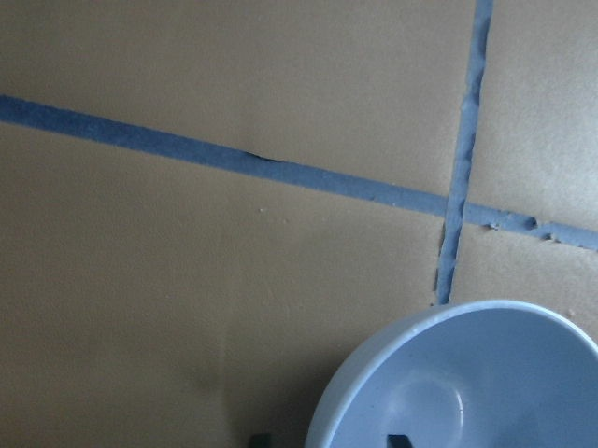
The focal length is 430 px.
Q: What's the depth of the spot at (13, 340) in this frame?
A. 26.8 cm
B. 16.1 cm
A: B
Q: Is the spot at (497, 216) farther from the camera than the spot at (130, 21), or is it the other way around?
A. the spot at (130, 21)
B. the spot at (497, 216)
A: B
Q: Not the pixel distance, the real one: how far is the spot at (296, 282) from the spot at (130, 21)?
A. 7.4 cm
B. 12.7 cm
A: B
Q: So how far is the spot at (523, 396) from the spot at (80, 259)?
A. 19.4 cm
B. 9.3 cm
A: A
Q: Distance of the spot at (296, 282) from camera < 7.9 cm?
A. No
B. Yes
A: A
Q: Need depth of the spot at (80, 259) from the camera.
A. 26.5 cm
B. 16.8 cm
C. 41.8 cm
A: B
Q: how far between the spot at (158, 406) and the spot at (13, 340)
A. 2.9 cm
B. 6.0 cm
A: B
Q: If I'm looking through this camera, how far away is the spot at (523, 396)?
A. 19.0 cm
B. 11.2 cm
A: A
